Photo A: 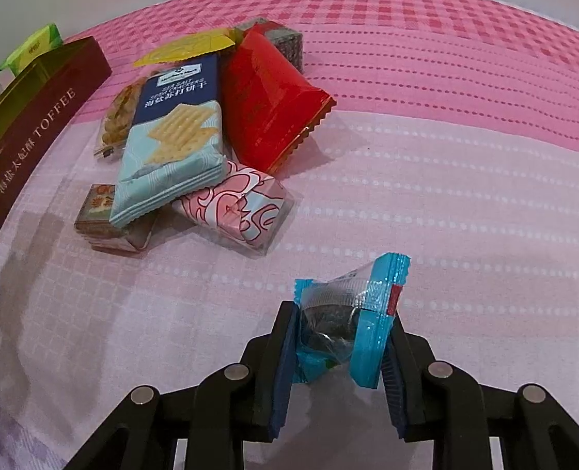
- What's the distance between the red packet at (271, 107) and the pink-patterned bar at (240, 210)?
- 2.2 inches.
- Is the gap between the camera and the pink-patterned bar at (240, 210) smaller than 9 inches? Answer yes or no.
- Yes.
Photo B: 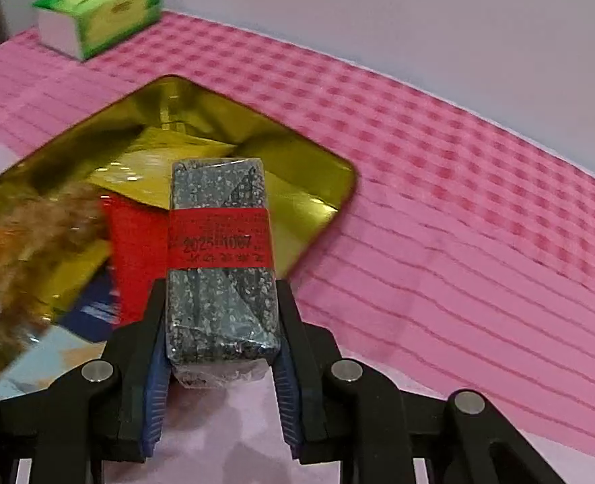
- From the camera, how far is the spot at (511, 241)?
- 12.0 inches.
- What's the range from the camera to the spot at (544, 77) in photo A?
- 7.4 inches.
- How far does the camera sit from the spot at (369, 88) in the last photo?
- 15.9 inches.
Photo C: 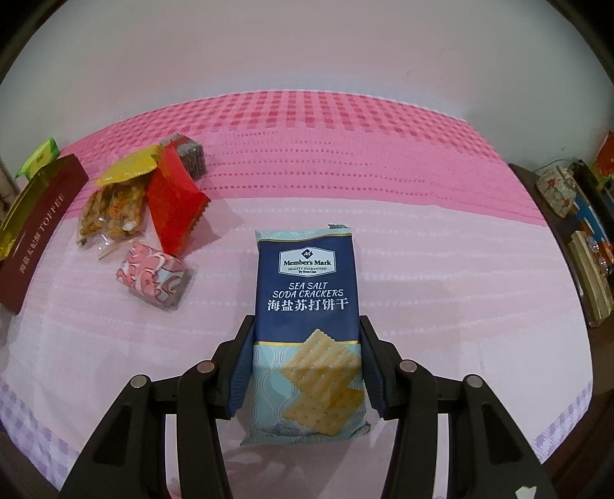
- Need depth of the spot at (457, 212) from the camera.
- 7.9 inches.
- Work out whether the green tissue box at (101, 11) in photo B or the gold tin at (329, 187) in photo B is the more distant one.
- The green tissue box.
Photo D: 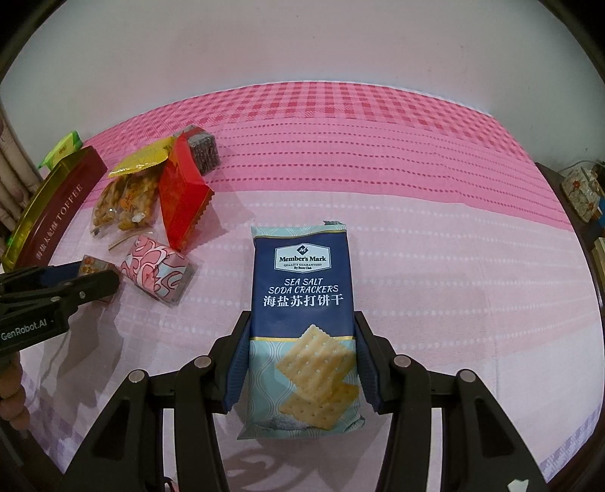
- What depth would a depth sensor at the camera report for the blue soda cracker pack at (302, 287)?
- 4.5 inches.
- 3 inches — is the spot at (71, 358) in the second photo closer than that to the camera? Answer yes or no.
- No.
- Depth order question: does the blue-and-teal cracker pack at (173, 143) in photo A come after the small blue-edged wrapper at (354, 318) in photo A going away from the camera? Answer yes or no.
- Yes.
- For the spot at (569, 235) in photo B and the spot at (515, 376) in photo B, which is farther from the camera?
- The spot at (569, 235) in photo B.
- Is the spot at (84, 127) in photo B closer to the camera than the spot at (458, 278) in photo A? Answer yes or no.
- No.
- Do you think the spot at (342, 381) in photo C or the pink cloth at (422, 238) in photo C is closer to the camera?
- The spot at (342, 381) in photo C.
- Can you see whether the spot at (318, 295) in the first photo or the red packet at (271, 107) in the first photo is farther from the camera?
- The red packet at (271, 107) in the first photo.
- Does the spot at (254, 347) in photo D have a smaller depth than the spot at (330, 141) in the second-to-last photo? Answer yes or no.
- Yes.
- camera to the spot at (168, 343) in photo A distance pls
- 5.2 inches.
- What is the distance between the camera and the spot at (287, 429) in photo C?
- 3.3 inches.
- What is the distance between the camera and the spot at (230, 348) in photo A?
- 5.0 inches.
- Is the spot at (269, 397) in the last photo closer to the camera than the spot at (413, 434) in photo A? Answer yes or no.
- No.
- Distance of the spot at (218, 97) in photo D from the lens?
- 13.0 inches.
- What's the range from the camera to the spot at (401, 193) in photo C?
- 8.2 inches.
